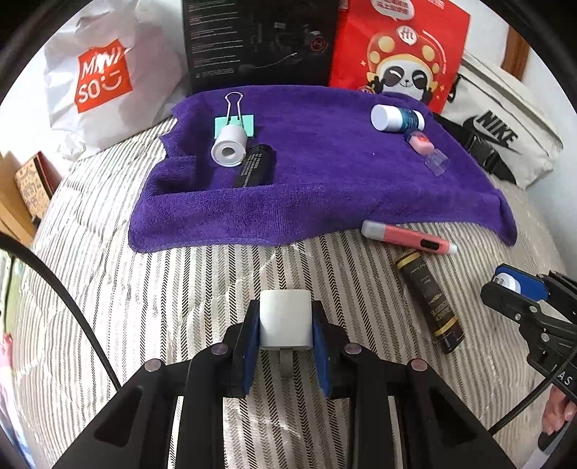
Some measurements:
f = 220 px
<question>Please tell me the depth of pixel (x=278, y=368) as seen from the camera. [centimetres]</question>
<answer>11.0 centimetres</answer>
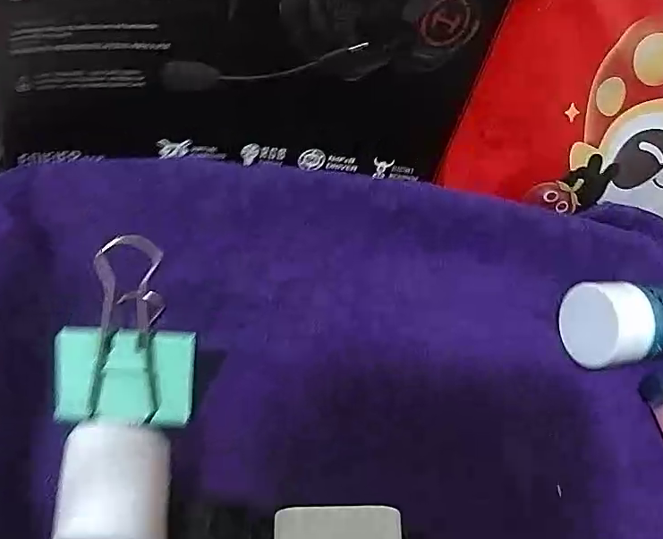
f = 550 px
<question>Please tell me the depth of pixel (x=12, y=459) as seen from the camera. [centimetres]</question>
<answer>12.7 centimetres</answer>
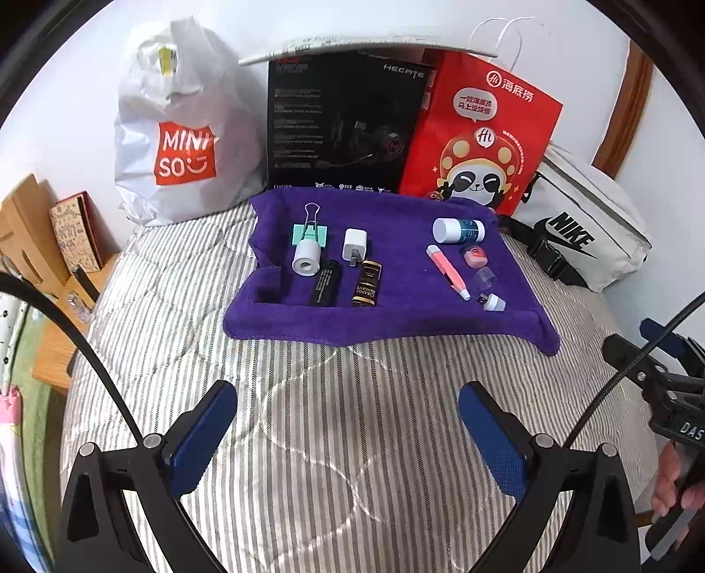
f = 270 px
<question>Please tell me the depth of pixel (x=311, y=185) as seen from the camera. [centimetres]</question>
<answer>38.9 centimetres</answer>
